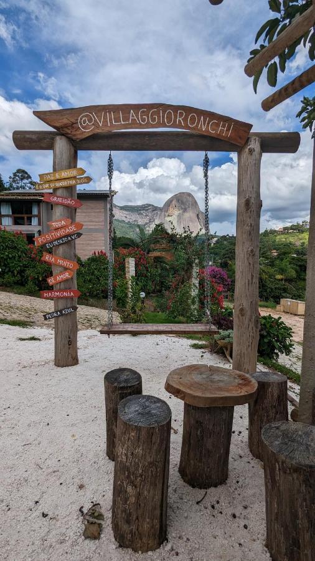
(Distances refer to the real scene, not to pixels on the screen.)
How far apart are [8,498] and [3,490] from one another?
0.10 meters

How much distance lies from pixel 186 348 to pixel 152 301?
6250 mm

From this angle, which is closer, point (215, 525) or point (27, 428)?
point (215, 525)

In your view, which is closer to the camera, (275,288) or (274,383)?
(274,383)

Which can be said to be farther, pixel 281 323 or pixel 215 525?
pixel 281 323

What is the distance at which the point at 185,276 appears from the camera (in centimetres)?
922

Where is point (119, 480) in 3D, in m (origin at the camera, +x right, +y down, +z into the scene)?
(-0.22, 1.14, 1.67)

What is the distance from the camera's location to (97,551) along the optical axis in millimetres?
1645

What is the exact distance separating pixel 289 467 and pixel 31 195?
805 inches

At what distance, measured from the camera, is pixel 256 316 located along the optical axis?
4.00 metres

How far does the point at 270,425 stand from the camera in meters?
1.72

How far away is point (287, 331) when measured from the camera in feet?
18.3

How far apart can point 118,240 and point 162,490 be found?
16.3 meters

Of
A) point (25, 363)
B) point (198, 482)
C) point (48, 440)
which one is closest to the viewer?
point (198, 482)

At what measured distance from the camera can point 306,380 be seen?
289cm

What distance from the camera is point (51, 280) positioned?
14.5 feet

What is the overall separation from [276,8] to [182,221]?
75.0m

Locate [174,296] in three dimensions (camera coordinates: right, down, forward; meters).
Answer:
(0.51, 0.47, 8.76)

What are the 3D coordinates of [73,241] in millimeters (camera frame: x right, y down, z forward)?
(-1290, -595, 4500)

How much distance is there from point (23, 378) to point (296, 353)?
6555 millimetres

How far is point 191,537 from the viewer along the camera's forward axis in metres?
1.75

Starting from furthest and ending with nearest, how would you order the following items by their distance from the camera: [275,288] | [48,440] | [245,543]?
[275,288] > [48,440] > [245,543]

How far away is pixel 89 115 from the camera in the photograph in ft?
13.0
